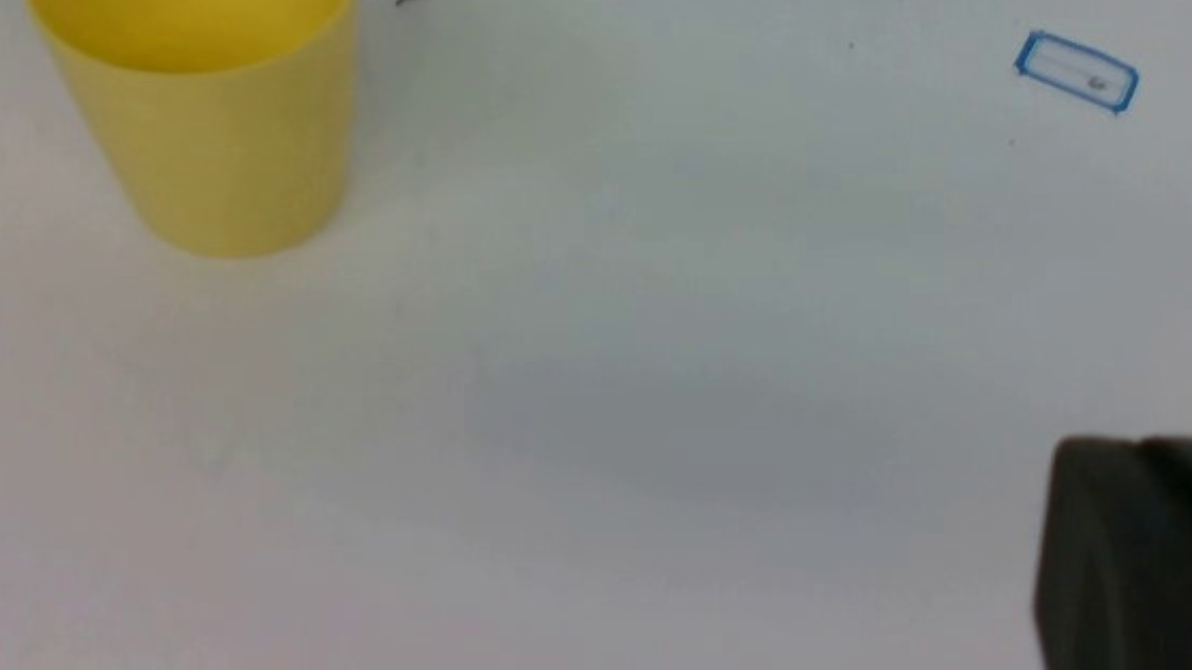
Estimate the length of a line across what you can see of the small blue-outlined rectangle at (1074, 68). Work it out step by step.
Real span ~ 4.1 cm
Opposite edges: (1023, 47), (1135, 94)
Span in pixels = sqrt((1135 - 1023)**2 + (94 - 47)**2) = 121 px
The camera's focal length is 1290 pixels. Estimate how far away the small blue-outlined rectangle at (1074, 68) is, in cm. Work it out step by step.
Distance from the camera = focal length * real span / span in pixels = 1290 * 4.1 / 121 = 43.7 cm
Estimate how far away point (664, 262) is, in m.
0.38
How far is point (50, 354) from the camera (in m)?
0.34
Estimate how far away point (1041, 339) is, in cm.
37.8
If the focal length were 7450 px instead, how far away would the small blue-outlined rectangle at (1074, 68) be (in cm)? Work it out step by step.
Distance from the camera = focal length * real span / span in pixels = 7450 * 4.1 / 121 = 252.4 cm
